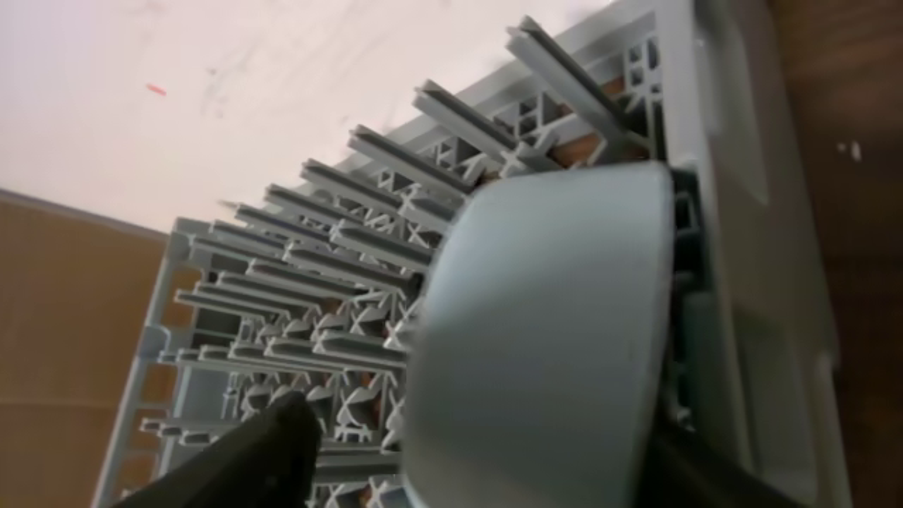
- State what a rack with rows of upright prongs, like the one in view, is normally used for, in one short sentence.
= It is normally used for holding dishes upright, often while they drain or dry.
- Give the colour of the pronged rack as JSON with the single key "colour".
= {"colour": "grey"}
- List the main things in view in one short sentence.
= In view are a pronged plastic rack, a smooth pale object in it, dark gripper fingers, a pale surface and brown areas around it.
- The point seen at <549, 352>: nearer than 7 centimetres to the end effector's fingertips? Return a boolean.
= true
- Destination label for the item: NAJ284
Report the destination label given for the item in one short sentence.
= The item's destination label is NAJ284.
